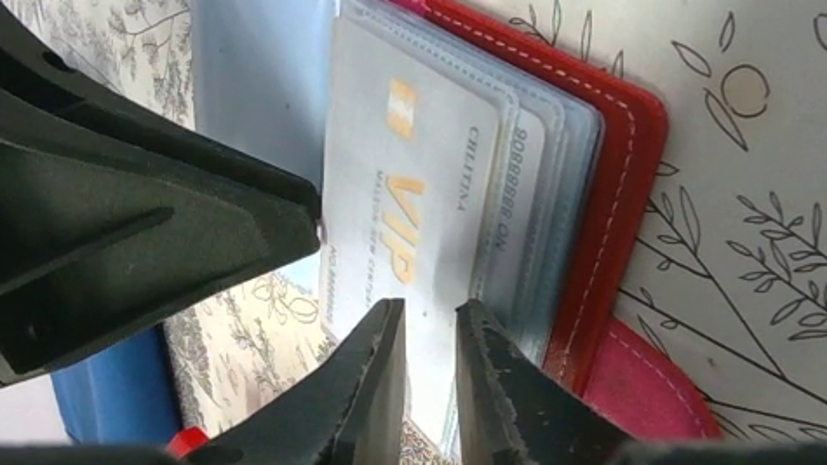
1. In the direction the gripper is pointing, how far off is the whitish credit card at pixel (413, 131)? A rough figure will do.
Around 3 cm to go.
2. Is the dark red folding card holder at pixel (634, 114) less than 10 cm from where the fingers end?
yes
